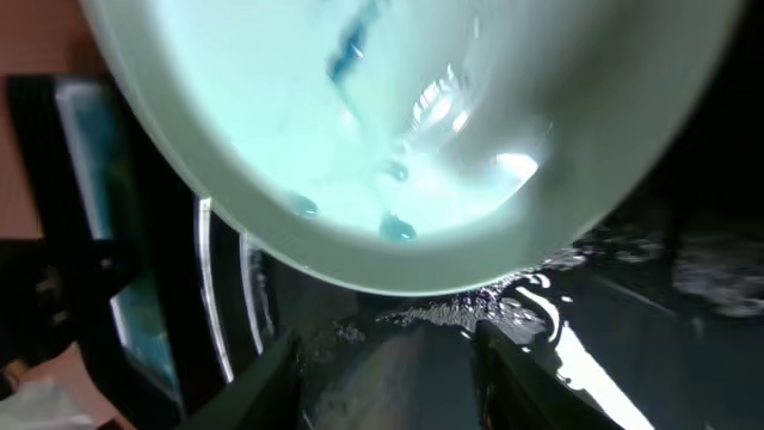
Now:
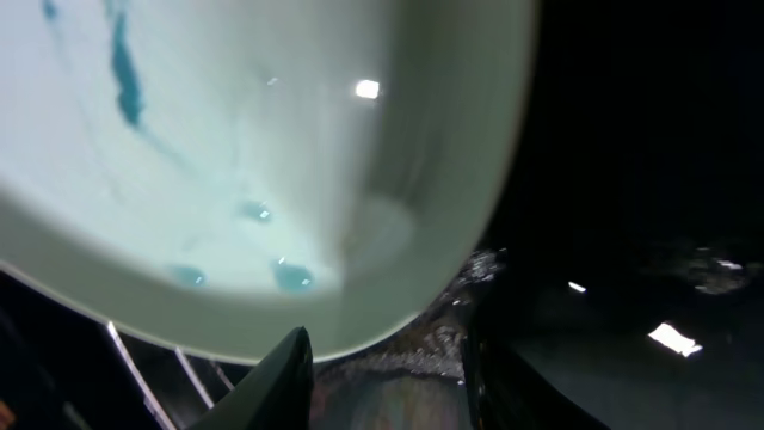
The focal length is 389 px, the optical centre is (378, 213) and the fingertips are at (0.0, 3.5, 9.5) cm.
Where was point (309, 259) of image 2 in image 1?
[420, 220]
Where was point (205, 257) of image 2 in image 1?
[327, 195]
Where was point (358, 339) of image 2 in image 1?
[430, 287]
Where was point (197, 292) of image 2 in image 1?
[306, 220]
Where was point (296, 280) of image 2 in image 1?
[398, 232]
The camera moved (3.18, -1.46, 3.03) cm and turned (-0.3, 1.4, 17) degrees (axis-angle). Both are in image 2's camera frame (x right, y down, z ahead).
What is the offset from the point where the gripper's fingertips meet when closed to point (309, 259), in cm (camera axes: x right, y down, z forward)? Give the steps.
In image 1: (420, 220)
Lens distortion: small
Corrected for the turn = (420, 220) rotated by (0.3, -1.4, -17) degrees = (410, 207)
Parallax in x = 410 − 309 = 101 px
Pixels from centre = 410 − 378 = 32 px
Depth = (focal length × move right − pixels from centre × move ahead) / parallax = (389 × 3.18 − 32 × 3.03) / 101 = (1237.02 − 96.96) / 101 = 1140.06 / 101 = 11.3 cm
Right of the camera = (x − centre x) × depth / focal length = (309 − 378) × 11.3 / 389 = -2.0 cm
Down from the camera = (y − centre y) × depth / focal length = (259 − 213) × 11.3 / 389 = 1.3 cm
From the fingertips = (right, down, depth) − fingertips = (-2.0, 1.3, 11.3) − (0.0, 3.5, 9.5) = (-2.0, -2.2, 1.8) cm
If I closed now, would that point be between the fingertips? no
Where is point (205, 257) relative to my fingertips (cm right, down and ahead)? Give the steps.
In image 1: (327, 195)
Lens distortion: small
Corrected for the turn = (327, 195) rotated by (0.3, -1.4, -17) degrees = (314, 210)
Parallax in x = 314 − 205 = 109 px
Pixels from centre = 314 − 378 = -64 px
Depth = (focal length × move right − pixels from centre × move ahead) / parallax = (389 × 3.18 − (-64) × 3.03) / 109 = (1237.02 − (-193.92)) / 109 = 1430.94 / 109 = 13.1 cm
Right of the camera = (x − centre x) × depth / focal length = (205 − 378) × 13.1 / 389 = -5.8 cm
Down from the camera = (y − centre y) × depth / focal length = (257 − 213) × 13.1 / 389 = 1.5 cm
From the fingertips = (right, down, depth) − fingertips = (-5.8, 1.5, 13.1) − (0.0, 3.5, 9.5) = (-5.8, -2.0, 3.6) cm
If I closed now, would that point be between the fingertips? no
